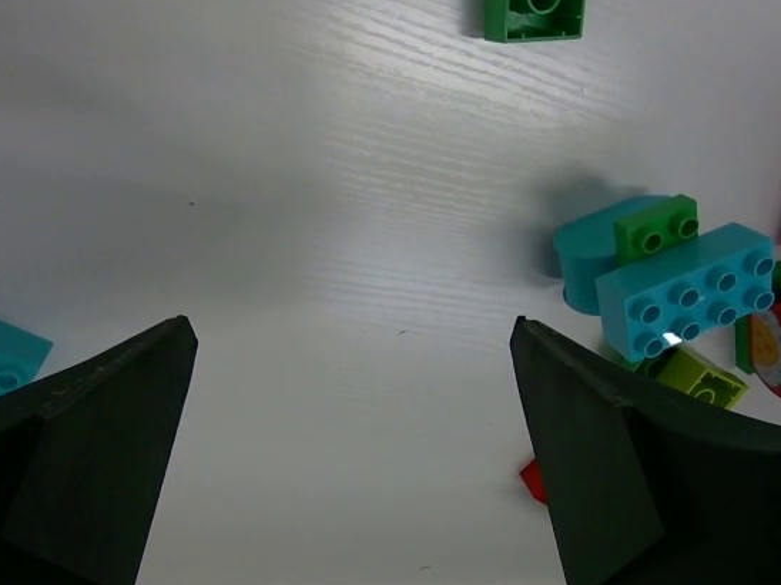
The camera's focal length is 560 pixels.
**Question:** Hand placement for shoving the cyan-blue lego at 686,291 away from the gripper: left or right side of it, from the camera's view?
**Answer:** left

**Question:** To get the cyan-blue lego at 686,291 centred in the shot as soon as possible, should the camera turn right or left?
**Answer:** right

